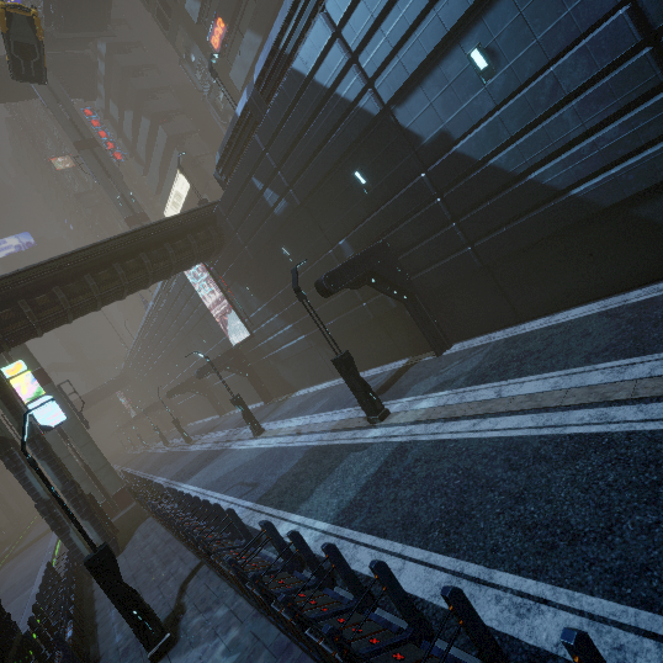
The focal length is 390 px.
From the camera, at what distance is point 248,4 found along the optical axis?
2559cm

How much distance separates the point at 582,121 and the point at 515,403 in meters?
6.83

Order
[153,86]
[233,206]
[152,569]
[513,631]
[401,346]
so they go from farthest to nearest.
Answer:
[153,86], [233,206], [401,346], [152,569], [513,631]

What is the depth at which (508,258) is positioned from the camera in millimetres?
12132

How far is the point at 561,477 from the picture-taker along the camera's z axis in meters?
6.08

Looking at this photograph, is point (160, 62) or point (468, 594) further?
point (160, 62)

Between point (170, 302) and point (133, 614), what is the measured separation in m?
29.9

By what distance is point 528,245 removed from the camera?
11354 millimetres

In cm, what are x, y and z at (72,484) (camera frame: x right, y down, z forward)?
(-1059, 623, 1683)

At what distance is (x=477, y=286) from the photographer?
13415 mm

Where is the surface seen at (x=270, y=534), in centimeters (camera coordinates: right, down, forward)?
(-116, 388, 785)

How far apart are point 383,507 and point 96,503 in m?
18.4

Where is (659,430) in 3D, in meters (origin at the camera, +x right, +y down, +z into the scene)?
(4.80, 1.44, 5.70)

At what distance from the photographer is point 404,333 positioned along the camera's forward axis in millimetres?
17078

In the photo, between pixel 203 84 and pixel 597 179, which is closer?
pixel 597 179

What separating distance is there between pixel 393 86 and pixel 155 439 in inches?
2606

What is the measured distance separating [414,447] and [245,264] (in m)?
16.4

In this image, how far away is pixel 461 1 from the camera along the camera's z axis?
30.5 feet

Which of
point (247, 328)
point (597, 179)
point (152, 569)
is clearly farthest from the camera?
point (247, 328)

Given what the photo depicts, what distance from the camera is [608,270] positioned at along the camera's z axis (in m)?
10.4

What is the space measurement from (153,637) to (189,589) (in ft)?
6.69

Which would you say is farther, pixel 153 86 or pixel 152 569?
pixel 153 86

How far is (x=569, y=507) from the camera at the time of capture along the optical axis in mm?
5518
